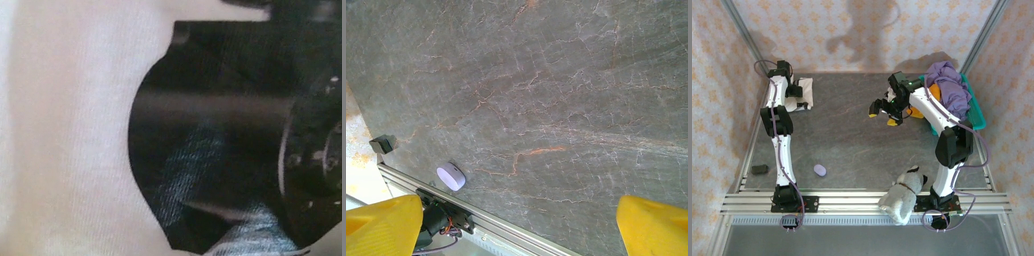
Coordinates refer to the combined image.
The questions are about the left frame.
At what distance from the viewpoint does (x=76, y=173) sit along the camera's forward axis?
8.3 cm

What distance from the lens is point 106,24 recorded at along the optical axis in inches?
3.12

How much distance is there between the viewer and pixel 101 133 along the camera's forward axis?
0.082m

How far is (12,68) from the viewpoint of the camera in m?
0.085

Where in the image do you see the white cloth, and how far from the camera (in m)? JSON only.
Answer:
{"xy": [9, 112], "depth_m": 0.086}

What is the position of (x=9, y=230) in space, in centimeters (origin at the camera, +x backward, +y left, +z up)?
(-9.0, 4.3, -2.7)

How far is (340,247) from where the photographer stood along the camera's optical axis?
9.5cm

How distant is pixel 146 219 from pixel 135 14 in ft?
0.161

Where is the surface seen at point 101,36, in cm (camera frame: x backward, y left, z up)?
(-7.9, 1.6, 2.1)

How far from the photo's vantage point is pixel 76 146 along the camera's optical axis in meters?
0.082

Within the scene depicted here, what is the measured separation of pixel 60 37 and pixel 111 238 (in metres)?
0.050

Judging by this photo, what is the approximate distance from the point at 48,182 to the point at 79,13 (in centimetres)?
4.1

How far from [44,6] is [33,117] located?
0.026 metres

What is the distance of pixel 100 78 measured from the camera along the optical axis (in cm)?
8.0

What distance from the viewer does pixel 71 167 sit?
83 mm
